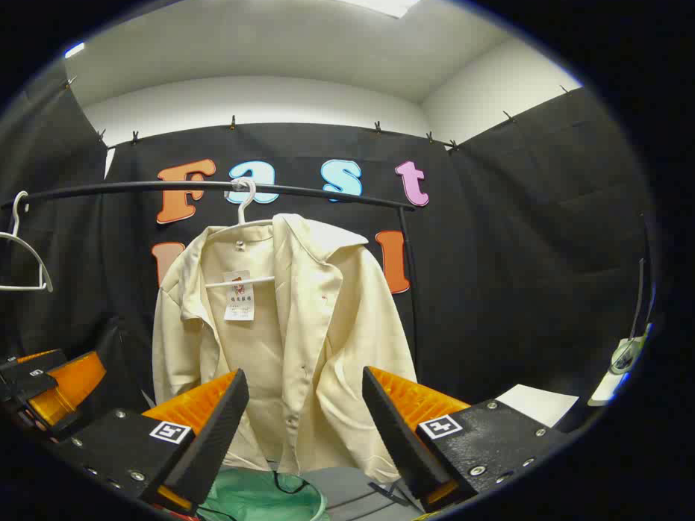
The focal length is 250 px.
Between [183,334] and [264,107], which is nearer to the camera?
[183,334]

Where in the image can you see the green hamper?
(260, 501)

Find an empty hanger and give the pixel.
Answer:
(3,258)

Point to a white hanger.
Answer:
(240,213)

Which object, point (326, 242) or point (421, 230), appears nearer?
point (326, 242)

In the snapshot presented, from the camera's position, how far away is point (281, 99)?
4.662ft

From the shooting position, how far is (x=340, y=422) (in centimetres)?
26.8

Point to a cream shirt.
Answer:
(283, 340)

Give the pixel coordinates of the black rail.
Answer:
[119, 188]

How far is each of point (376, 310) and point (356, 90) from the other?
2326 mm

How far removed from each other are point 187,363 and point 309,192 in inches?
17.41

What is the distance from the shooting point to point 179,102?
1060 millimetres

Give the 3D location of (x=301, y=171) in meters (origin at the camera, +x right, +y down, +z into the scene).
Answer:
(-0.203, -0.481, 1.042)

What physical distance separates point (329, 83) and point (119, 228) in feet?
6.96

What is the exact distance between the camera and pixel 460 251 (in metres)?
1.26

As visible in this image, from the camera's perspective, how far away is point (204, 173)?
88.2cm

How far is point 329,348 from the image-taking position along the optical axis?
339mm

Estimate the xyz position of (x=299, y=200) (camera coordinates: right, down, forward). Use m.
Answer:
(-0.209, -0.310, 1.033)

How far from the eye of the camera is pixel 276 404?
36.3 cm

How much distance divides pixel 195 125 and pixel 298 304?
1.68 metres

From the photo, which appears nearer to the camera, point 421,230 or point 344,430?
point 344,430

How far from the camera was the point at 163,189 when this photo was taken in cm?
29.0
